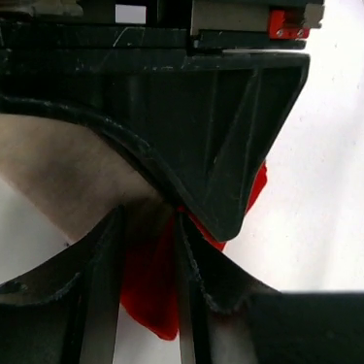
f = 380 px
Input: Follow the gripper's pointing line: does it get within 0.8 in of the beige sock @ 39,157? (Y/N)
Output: N
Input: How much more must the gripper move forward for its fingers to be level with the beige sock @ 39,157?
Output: 2.3 cm
